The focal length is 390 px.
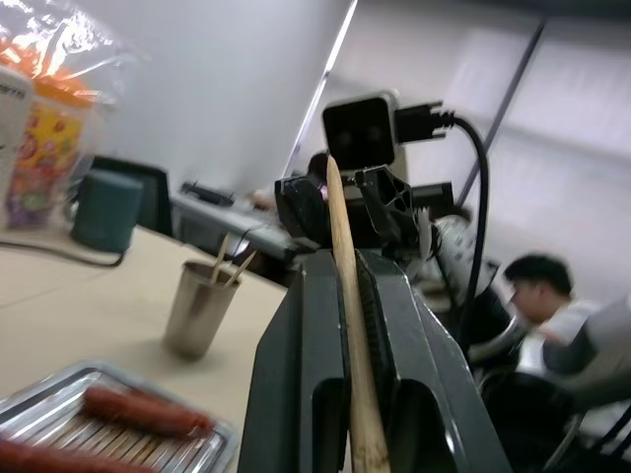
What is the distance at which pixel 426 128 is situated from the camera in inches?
8.75

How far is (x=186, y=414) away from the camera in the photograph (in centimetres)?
28.1

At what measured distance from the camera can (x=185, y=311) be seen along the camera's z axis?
39.6 cm

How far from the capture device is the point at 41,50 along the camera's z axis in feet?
1.57

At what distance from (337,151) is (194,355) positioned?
27.5 centimetres

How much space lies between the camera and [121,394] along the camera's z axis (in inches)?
10.95

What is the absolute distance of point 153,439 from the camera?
265 millimetres

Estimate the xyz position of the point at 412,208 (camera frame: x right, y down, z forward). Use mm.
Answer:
(54, -16, 203)

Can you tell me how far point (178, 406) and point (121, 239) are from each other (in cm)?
37.2

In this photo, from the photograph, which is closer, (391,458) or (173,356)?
(391,458)

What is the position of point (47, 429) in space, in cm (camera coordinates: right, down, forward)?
(-15.7, 11.4, 23.6)

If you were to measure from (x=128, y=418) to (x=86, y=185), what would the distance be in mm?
414

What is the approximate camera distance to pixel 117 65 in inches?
22.70

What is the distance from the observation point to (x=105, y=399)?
0.892 ft

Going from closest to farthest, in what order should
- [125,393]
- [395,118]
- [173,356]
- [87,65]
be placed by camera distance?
[395,118], [125,393], [173,356], [87,65]

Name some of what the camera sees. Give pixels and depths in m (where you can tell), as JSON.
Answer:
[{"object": "skewer", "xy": [343, 256], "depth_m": 0.095}, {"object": "person", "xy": [536, 296]}, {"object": "steel cup", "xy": [196, 307], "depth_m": 0.395}]

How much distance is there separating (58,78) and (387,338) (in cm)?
58.8
